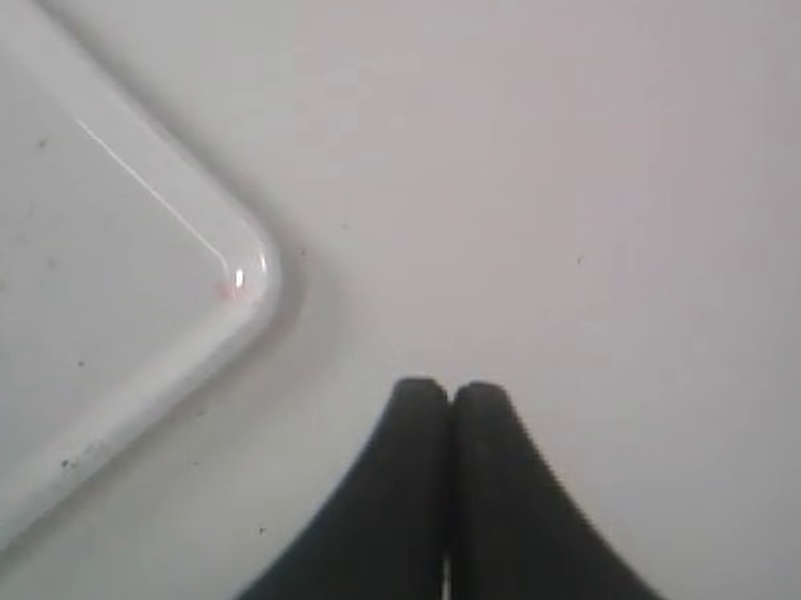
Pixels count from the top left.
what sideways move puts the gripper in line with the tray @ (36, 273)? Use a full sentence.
The arm's lateral step to align the jaws with the tray @ (36, 273) is 13.3 cm to the left.
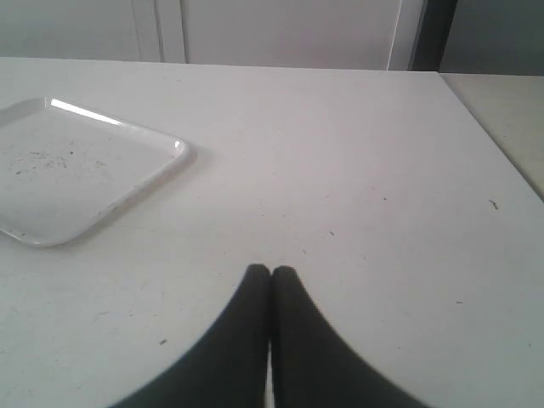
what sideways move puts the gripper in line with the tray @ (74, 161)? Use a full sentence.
The arm's lateral step to align the jaws with the tray @ (74, 161) is 20.4 cm to the left.
